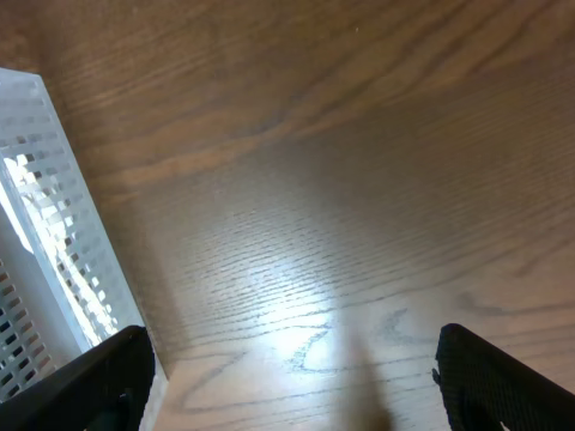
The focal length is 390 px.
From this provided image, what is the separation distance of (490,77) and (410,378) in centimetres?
28.3

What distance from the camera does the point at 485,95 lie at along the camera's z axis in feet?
0.978

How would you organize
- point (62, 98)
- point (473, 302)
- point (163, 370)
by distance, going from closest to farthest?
point (62, 98) < point (473, 302) < point (163, 370)

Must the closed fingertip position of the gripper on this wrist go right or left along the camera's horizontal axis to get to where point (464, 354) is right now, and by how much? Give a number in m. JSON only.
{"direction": "right", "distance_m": 0.037}

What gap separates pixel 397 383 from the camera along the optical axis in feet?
1.261

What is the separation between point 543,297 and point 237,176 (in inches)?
11.48

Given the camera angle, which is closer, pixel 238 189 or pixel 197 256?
pixel 238 189

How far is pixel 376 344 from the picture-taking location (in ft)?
1.222

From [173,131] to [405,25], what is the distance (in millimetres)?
200

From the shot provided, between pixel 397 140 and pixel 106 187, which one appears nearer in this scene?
pixel 397 140

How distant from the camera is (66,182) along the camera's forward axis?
319 millimetres

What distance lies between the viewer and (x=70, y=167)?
0.327 m

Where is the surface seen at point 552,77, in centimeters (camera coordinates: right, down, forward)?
(20.1, -10.5, 29.1)

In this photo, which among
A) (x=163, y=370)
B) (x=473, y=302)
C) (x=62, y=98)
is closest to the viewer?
(x=62, y=98)

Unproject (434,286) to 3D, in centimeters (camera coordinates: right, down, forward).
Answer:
(13.2, 6.4, 35.0)

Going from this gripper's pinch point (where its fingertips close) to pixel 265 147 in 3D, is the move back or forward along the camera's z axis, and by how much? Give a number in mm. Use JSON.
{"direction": "forward", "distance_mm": 227}

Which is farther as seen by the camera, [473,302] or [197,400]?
[197,400]

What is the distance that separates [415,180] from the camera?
322 millimetres

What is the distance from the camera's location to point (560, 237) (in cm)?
32.8

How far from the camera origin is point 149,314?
0.380 meters

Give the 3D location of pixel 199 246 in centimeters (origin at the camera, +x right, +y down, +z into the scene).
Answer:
(-8.0, 2.8, 35.4)

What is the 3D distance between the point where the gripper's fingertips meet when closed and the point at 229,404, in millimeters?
358

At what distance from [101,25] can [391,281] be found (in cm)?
32.2

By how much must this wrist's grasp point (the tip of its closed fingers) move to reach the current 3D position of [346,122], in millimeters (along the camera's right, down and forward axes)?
(48, -109, 217)

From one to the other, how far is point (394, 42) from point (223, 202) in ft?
0.617

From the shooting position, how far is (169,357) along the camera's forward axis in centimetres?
39.4

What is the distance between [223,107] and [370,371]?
0.934 ft
